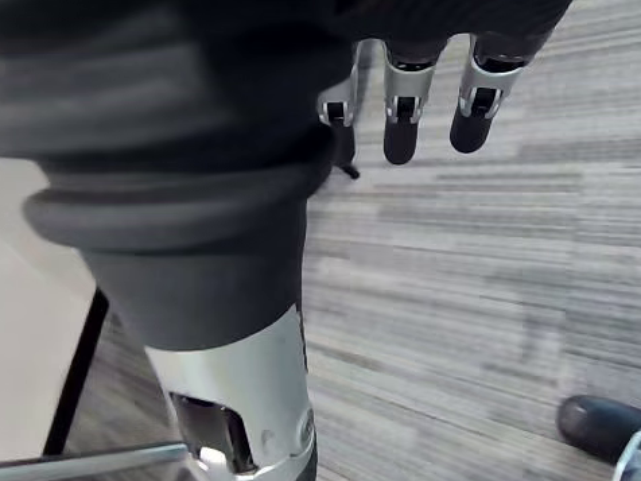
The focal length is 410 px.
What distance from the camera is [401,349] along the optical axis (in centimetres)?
65.6

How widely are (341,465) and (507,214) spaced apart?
48.1 centimetres

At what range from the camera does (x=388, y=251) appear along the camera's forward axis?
0.723 metres

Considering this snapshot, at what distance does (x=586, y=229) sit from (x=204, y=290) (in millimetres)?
631

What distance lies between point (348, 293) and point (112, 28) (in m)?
0.721

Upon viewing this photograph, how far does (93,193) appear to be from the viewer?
0.053m

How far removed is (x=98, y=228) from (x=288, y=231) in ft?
0.081

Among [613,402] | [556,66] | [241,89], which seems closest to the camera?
[241,89]

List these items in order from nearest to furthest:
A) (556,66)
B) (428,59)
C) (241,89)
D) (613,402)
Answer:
1. (241,89)
2. (428,59)
3. (613,402)
4. (556,66)

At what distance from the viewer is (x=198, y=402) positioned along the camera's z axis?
0.068 meters

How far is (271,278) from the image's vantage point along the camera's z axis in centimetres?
6.3

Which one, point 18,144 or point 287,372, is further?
point 287,372

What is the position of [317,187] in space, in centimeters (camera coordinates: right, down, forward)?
(0.0, -0.8, 6.4)

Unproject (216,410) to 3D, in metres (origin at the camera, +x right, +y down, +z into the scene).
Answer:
(-0.017, 0.028, 0.068)

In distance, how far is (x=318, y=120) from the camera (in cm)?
6.2

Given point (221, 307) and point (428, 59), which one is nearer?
point (221, 307)

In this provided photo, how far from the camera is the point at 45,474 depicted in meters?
0.572

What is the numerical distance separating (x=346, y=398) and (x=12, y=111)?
2.322ft

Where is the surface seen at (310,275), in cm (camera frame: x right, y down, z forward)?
(-2.0, 6.9, 81.3)

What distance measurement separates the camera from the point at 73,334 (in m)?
1.093

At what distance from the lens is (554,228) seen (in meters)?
0.577

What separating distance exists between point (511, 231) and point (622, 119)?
22.0cm
